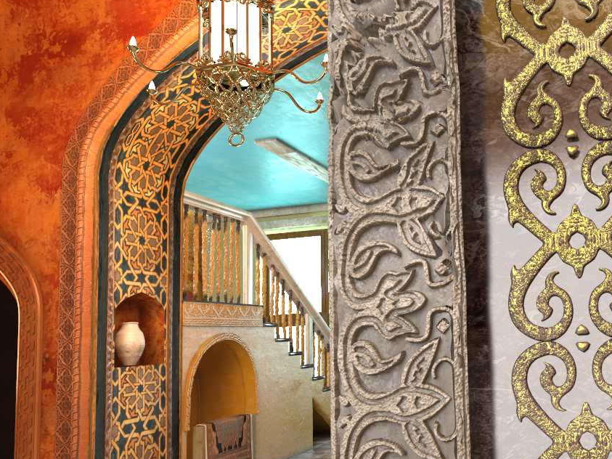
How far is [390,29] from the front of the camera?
1.11 m

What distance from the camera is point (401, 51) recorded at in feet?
3.56

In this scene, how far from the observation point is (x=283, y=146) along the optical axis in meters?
9.65

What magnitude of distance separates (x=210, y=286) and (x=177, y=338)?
89cm

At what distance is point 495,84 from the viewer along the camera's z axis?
3.65 feet

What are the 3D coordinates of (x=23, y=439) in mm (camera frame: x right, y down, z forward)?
(-2198, 1719, 5645)

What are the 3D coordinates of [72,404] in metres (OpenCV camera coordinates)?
(-1.77, 1.41, 5.43)

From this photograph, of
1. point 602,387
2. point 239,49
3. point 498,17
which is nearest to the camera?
point 602,387

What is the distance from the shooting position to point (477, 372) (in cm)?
104

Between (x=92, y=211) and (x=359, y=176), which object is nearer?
(x=359, y=176)

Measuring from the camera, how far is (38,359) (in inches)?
226

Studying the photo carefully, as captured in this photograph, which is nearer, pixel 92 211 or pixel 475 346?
pixel 475 346

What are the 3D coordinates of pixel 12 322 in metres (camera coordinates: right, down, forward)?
(-2.82, 0.96, 7.06)

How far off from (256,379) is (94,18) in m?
4.08

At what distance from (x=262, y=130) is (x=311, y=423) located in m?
4.17

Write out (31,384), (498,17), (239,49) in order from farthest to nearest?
(31,384) → (239,49) → (498,17)

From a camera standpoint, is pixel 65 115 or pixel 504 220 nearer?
pixel 504 220

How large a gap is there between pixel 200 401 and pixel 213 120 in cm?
346

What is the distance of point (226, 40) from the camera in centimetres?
404

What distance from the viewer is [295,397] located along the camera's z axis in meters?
8.48

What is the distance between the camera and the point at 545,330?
0.99 meters

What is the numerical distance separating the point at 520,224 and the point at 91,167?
5.22 m

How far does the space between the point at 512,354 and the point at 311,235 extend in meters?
12.7
